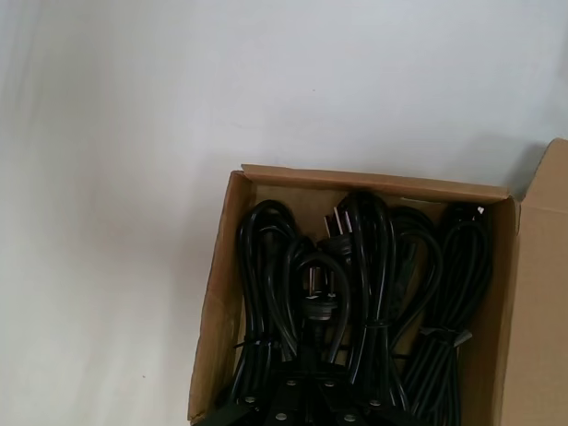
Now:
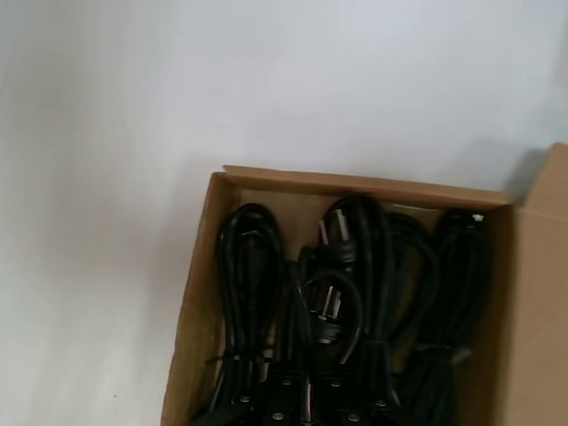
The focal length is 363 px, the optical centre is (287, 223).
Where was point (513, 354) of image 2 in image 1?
[511, 337]
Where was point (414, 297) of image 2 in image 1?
[420, 285]
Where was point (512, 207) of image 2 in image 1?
[512, 200]
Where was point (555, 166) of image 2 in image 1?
[553, 161]
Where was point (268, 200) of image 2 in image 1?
[284, 195]
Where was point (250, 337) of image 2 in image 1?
[268, 322]
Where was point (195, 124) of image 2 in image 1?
[213, 124]
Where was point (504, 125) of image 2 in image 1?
[507, 121]
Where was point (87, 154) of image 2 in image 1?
[113, 155]
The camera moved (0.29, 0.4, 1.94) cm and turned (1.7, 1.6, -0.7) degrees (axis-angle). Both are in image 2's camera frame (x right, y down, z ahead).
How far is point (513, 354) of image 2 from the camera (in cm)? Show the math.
Match in image 1: (511, 337)
Lens distortion: small
Without the rotation = (511, 337) rotated by (-1.7, -1.6, 0.7) degrees = (498, 350)
Disparity in x = 498 - 513 = -15 px
Pixels from centre = 498 - 287 = 211 px
Depth = (focal length * move right - pixels from centre * move ahead) / disparity = (363 * 0.29 - 211 * 1.94) / (-15) = (105.27 - 409.34) / (-15) = -304.07 / (-15) = 20.3 cm
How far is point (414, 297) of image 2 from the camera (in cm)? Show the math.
Match in image 1: (420, 285)
Lens distortion: small
Without the rotation = (420, 285) rotated by (-1.7, -1.6, 0.7) degrees = (408, 297)
Disparity in x = 408 - 414 = -6 px, too small to triangulate
Estimated depth: about 25.5 cm
